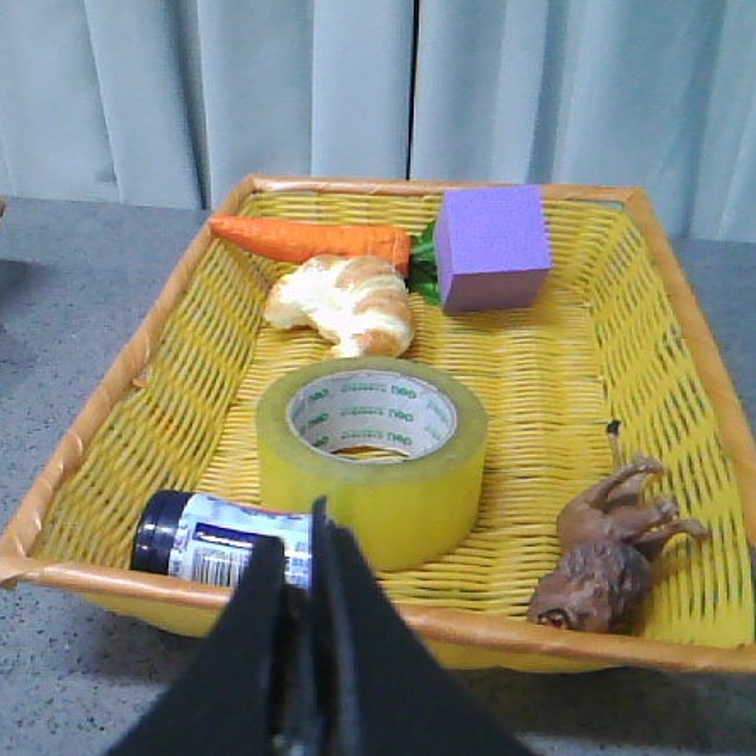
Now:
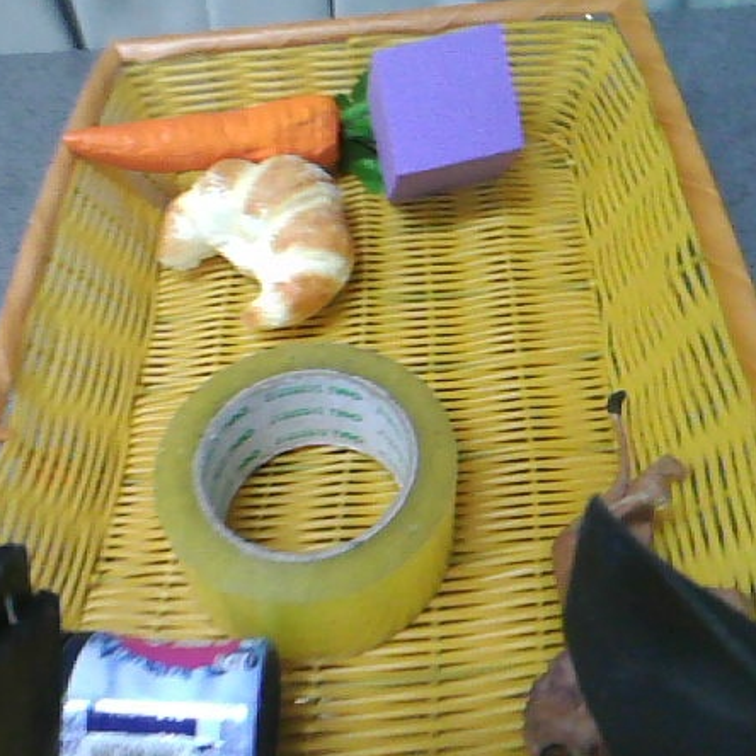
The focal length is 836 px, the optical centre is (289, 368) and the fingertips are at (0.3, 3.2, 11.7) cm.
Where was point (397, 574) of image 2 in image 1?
[437, 485]
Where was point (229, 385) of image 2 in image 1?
[316, 372]
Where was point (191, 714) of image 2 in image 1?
[275, 534]
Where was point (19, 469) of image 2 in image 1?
[147, 410]
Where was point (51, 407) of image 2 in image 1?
[173, 385]
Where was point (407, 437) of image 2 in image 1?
[450, 416]
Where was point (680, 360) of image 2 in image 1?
[663, 405]
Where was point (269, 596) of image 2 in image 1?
[340, 479]
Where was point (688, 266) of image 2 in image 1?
[671, 341]
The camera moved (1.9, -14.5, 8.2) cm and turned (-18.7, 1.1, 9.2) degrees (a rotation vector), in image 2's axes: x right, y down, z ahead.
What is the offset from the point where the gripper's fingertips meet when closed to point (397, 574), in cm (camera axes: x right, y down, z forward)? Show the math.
In image 1: (437, 485)
Lens distortion: small
With the camera's turn undone = (437, 485) rotated by (18.7, -1.1, -9.2) degrees = (417, 186)
Shift in y = 186 - 574 = -388 px
Pixels from centre = 186 - 368 = -182 px
Depth = (focal length · move down - pixels from centre · move ahead) / shift = (836 · (-14.5) - (-182) · 8.2) / (-388) = (-12122 - (-1492.4)) / (-388) = -10629.6 / (-388) = 27.4 cm
Right of the camera = (x - centre x) · depth / focal length = (397 - 289) · 27.4 / 836 = 3.5 cm
Down from the camera = (y - centre y) · depth / focal length = (574 - 368) · 27.4 / 836 = 6.8 cm
Offset = (right, down, depth) - fingertips = (3.5, 6.8, 27.4) - (0.3, 3.2, 11.7) = (3.2, 3.6, 15.7) cm
Between the fingers? no
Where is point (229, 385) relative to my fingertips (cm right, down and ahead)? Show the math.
In image 1: (316, 372)
Lens distortion: small
With the camera's turn undone = (316, 372) rotated by (18.7, -1.1, -9.2) degrees = (278, 87)
Shift in y = 87 - 385 = -298 px
Pixels from centre = 87 - 368 = -281 px
Depth = (focal length · move down - pixels from centre · move ahead) / shift = (836 · (-14.5) - (-281) · 8.2) / (-298) = (-12122 - (-2304.2)) / (-298) = -9817.8 / (-298) = 32.9 cm
Right of the camera = (x - centre x) · depth / focal length = (229 - 289) · 32.9 / 836 = -2.4 cm
Down from the camera = (y - centre y) · depth / focal length = (385 - 368) · 32.9 / 836 = 0.7 cm
Offset = (right, down, depth) - fingertips = (-2.4, 0.7, 32.9) - (0.3, 3.2, 11.7) = (-2.7, -2.5, 21.2) cm
Between the fingers? no
